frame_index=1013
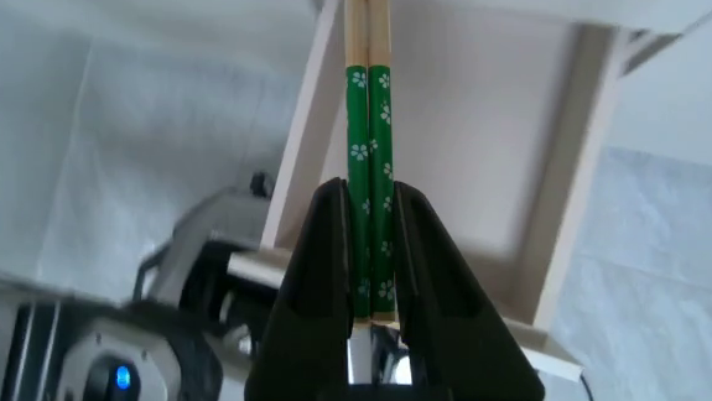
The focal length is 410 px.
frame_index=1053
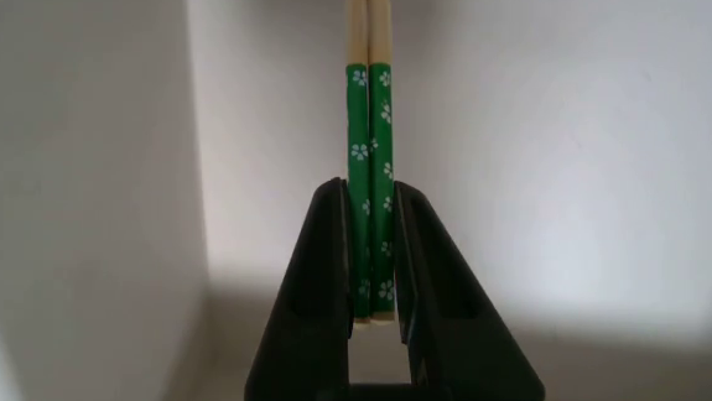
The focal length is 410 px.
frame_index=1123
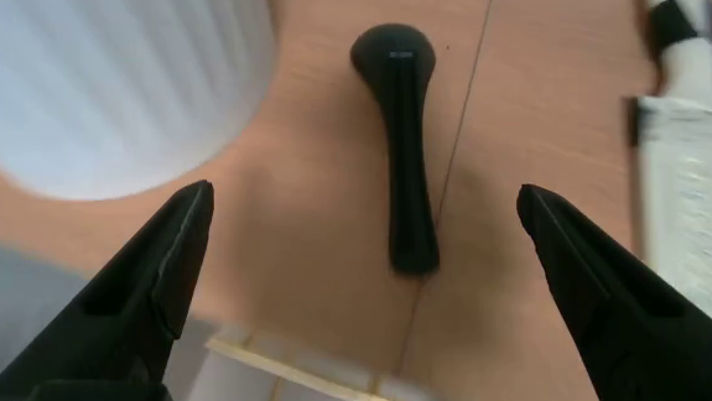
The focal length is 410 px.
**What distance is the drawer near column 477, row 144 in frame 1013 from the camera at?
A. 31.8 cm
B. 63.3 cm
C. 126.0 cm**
B

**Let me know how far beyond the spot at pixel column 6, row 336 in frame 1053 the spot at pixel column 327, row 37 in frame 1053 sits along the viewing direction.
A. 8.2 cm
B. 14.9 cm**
A

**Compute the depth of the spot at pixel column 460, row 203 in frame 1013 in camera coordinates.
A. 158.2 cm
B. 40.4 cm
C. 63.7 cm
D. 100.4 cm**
C

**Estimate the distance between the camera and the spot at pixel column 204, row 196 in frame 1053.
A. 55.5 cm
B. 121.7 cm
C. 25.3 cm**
C

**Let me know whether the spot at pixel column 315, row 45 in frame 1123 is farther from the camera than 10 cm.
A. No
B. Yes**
B

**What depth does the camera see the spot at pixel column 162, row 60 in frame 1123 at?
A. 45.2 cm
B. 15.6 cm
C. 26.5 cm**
B

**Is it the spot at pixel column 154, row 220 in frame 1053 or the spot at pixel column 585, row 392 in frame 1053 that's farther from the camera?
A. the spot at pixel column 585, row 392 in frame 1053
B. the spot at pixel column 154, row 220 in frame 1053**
A

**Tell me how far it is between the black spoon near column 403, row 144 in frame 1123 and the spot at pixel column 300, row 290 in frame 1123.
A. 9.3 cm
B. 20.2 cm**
A

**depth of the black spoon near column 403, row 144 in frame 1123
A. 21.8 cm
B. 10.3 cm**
A

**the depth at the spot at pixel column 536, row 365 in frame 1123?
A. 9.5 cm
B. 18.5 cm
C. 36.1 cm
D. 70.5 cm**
B

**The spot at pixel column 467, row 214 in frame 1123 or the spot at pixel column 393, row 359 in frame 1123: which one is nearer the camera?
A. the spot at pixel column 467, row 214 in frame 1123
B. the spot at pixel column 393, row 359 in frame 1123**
B

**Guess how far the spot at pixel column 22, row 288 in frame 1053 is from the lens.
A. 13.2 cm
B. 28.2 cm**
A

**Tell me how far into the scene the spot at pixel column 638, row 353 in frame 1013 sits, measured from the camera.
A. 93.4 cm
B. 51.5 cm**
A

